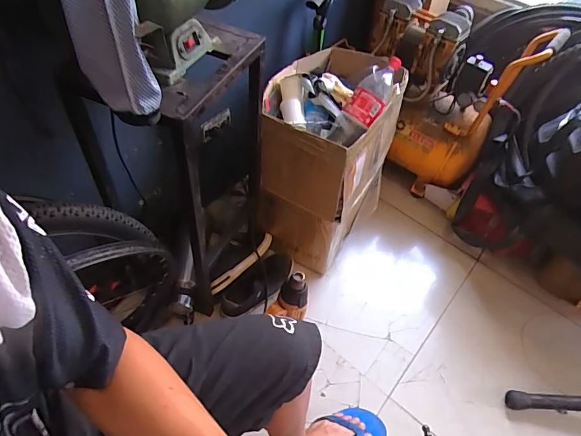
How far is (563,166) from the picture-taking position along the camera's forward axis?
1.033m

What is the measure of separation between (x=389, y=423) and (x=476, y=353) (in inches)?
13.89

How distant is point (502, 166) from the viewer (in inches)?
48.56

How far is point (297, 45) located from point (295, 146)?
46.7cm

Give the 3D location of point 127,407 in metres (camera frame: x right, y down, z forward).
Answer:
(-0.153, 0.179, 0.372)

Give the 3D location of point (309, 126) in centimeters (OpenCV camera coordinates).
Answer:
(4.9, -23.9, 103.1)

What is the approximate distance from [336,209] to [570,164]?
0.612 meters

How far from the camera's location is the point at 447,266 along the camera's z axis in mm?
1368

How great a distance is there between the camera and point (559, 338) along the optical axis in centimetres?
120.0

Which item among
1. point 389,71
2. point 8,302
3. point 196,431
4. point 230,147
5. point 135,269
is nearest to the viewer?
point 8,302

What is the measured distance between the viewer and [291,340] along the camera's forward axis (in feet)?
1.890

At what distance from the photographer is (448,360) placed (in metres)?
1.128

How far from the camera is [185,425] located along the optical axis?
1.181 ft

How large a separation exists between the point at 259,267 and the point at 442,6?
112.2 cm

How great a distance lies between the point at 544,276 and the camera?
1269 mm

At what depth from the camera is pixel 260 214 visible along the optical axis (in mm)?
1197

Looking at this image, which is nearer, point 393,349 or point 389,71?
point 389,71

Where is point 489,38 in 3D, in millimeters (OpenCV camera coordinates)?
(675, -608, 1340)

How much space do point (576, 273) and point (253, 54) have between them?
3.706 feet

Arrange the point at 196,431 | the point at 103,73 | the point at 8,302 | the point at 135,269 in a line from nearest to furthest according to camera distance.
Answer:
1. the point at 8,302
2. the point at 196,431
3. the point at 103,73
4. the point at 135,269

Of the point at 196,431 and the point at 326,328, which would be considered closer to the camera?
the point at 196,431

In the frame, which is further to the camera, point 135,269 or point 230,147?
point 230,147

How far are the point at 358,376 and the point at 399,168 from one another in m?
0.744
